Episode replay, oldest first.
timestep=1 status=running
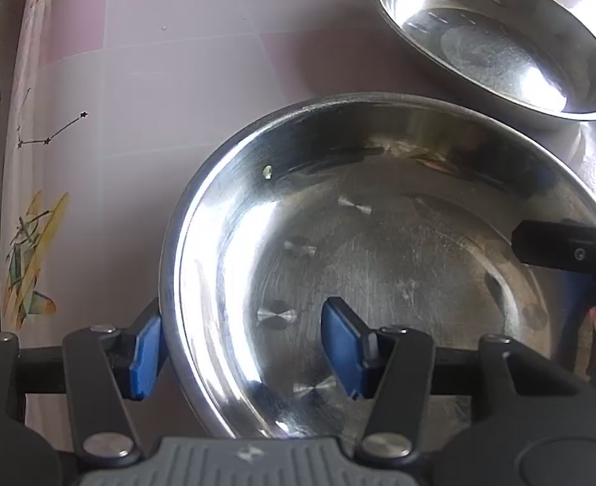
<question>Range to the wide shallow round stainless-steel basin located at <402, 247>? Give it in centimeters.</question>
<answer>19.2</answer>
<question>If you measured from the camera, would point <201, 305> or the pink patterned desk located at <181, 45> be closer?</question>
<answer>point <201, 305></answer>
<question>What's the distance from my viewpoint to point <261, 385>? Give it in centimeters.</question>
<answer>15.4</answer>
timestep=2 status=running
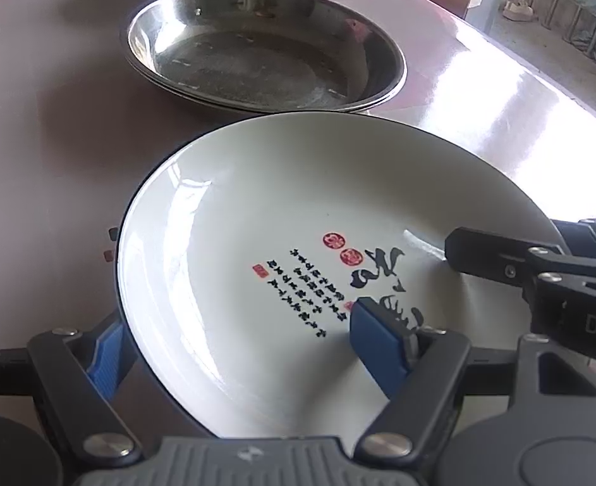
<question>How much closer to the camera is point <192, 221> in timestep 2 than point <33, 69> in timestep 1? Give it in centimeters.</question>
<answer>8.8</answer>
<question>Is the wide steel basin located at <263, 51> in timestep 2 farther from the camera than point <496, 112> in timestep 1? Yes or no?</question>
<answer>yes</answer>
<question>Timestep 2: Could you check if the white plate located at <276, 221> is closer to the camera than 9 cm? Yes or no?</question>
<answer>no</answer>
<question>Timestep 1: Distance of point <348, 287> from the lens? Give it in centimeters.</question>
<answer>18.0</answer>
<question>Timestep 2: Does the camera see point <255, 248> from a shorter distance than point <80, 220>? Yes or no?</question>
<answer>yes</answer>
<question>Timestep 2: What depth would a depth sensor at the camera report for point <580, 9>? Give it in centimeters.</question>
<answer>193.8</answer>
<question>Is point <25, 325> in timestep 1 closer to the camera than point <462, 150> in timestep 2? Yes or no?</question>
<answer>yes</answer>
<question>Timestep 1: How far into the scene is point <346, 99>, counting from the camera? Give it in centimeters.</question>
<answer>18.9</answer>
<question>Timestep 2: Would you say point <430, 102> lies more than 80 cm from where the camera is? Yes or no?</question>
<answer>no</answer>
